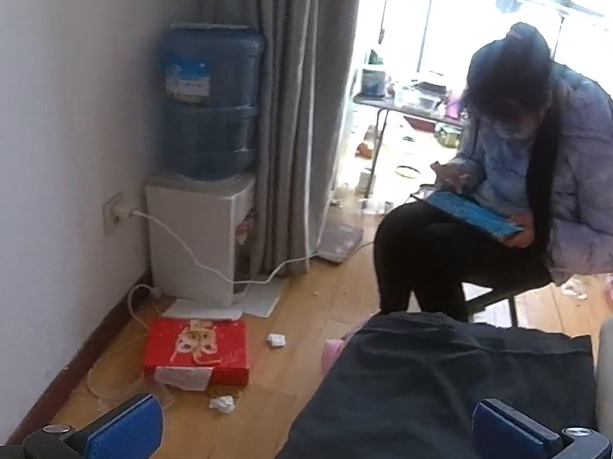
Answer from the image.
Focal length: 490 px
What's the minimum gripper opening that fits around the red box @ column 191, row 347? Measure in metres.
approximately 0.245 metres

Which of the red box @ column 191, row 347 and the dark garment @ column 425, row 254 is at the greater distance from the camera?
the red box

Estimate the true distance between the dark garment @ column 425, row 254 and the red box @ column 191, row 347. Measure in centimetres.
approximately 57.0 centimetres

